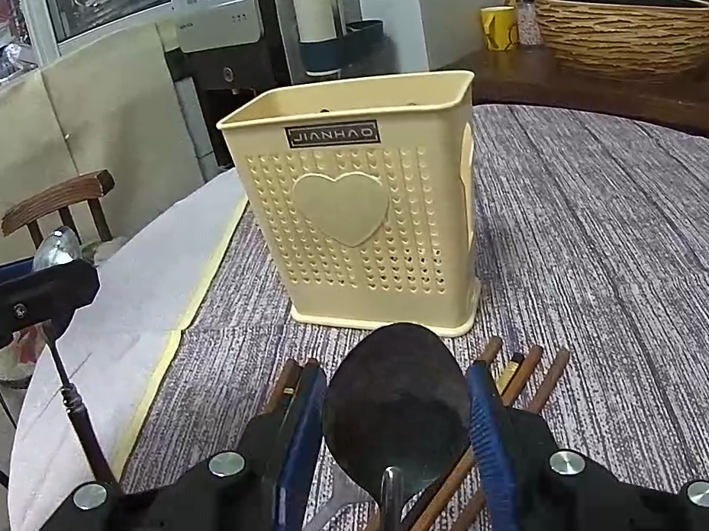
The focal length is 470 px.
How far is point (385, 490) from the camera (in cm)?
10.5
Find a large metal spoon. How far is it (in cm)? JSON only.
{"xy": [399, 397], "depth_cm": 11.2}
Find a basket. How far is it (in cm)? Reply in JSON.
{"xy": [356, 173], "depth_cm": 24.7}
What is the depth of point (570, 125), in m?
0.572
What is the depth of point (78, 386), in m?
0.305
